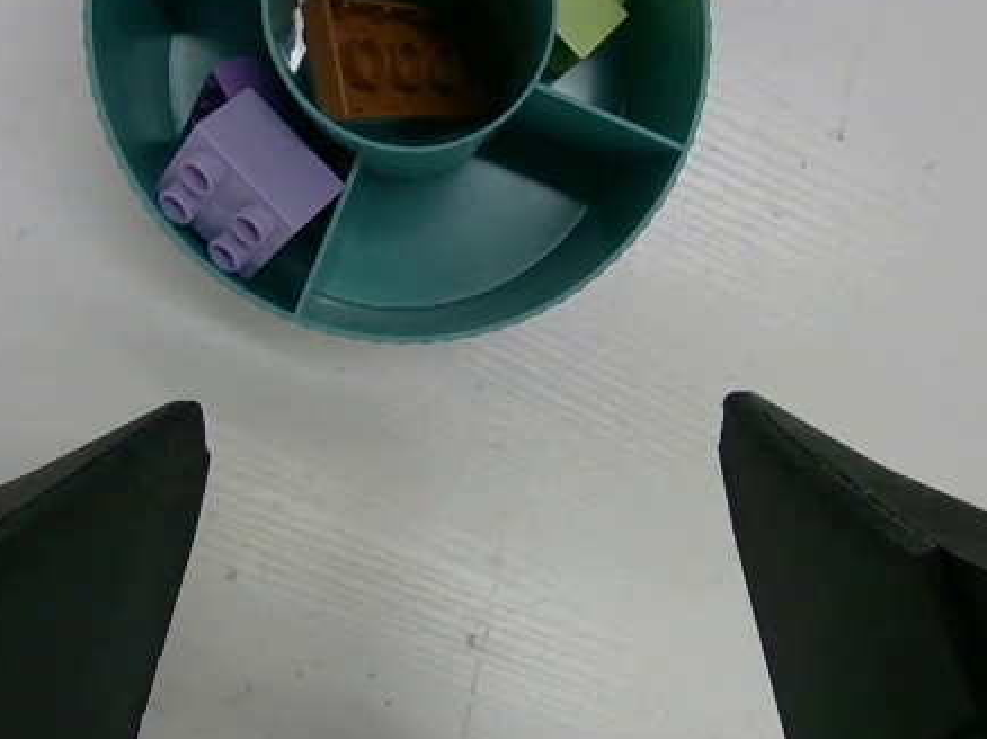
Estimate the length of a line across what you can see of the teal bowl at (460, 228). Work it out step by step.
True size ≈ 14.8 cm
Edge pixels: (86, 48), (708, 48)
Size in pixels = 708 - 86 = 622 px
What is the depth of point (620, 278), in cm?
31.8
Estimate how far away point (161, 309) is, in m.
0.300
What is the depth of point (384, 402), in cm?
31.2
